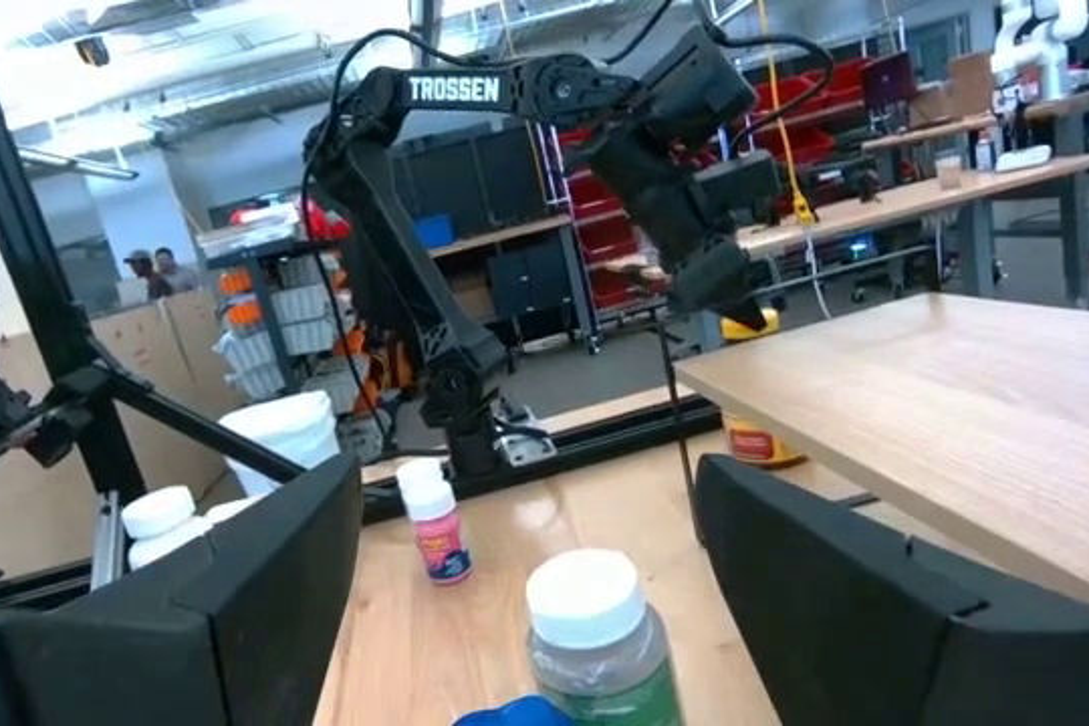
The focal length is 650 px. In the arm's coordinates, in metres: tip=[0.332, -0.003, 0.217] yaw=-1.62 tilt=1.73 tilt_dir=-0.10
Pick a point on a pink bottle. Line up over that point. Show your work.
Pink bottle: at (424, 485)
Going straight down, the gripper lands: below the image
Gap right in the image ~ -0.083 m
Gap up in the image ~ 0.406 m
Image right, in the arm's axes = (cos(yaw), sin(yaw)) = (cos(-1.62), sin(-1.62)) = (-0.049, -0.999)
Image up, in the arm's axes = (-sin(yaw), cos(yaw)) = (0.999, -0.049)
Move = gap right * image right + gap up * image up = -0.083 * (-0.049, -0.999) + 0.406 * (0.999, -0.049) = (0.410, 0.063) m
Target = tip + move = (0.332, -0.003) + (0.410, 0.063) = (0.742, 0.060) m
Length of the move = sqrt(0.410**2 + 0.063**2) = 0.415 m
Lined up to begin with (within 0.02 m)? 0.415 >= 0.02, so no
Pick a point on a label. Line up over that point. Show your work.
Label: at (446, 553)
Going straight down, the gripper lands: below the image
Gap right in the image ~ -0.078 m
Gap up in the image ~ 0.384 m
Image right, in the arm's axes = (cos(yaw), sin(yaw)) = (cos(-1.62), sin(-1.62)) = (-0.049, -0.999)
Image up, in the arm's axes = (-sin(yaw), cos(yaw)) = (0.999, -0.049)
Move = gap right * image right + gap up * image up = -0.078 * (-0.049, -0.999) + 0.384 * (0.999, -0.049) = (0.387, 0.059) m
Target = tip + move = (0.332, -0.003) + (0.387, 0.059) = (0.719, 0.056) m
Length of the move = sqrt(0.387**2 + 0.059**2) = 0.391 m
Lined up to begin with (within 0.02 m)? 0.391 >= 0.02, so no
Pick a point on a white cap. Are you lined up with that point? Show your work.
White cap: at (585, 597)
Going straight down, the gripper lands: below the image
Gap right in the image ~ 0.011 m
Gap up in the image ~ 0.147 m
Image right, in the arm's axes = (cos(yaw), sin(yaw)) = (cos(-1.62), sin(-1.62)) = (-0.049, -0.999)
Image up, in the arm's axes = (-sin(yaw), cos(yaw)) = (0.999, -0.049)
Move = gap right * image right + gap up * image up = 0.011 * (-0.049, -0.999) + 0.147 * (0.999, -0.049) = (0.146, -0.018) m
Target = tip + move = (0.332, -0.003) + (0.146, -0.018) = (0.478, -0.021) m
Length of the move = sqrt(0.146**2 + (-0.018)**2) = 0.147 m
Lined up (within 0.02 m)? 0.147 >= 0.02, so no
